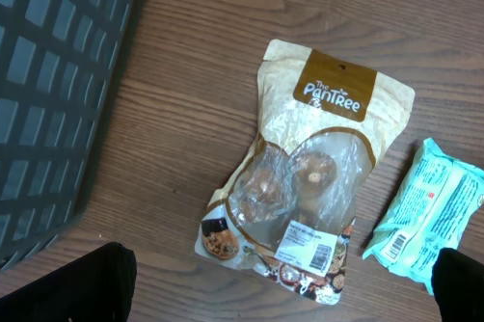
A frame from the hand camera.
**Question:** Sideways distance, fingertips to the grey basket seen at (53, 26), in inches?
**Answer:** Left 5.6 in.

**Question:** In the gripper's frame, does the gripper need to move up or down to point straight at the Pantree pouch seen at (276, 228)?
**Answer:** Down.

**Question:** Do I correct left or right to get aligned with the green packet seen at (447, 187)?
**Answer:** Right.

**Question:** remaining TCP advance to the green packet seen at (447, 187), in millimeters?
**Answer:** About 169 mm.

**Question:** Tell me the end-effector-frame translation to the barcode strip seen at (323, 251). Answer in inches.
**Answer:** Right 1.5 in; down 5.1 in; forward 5.5 in.

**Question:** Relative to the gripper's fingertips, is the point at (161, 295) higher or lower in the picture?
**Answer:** Lower.

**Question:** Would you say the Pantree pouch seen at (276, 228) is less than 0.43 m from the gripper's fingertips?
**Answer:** Yes.

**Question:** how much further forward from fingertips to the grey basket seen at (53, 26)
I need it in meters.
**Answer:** About 0.136 m.

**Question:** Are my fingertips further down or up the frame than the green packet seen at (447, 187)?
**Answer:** Down.

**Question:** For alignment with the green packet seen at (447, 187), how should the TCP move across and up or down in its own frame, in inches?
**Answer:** Right 6.0 in; down 3.2 in.

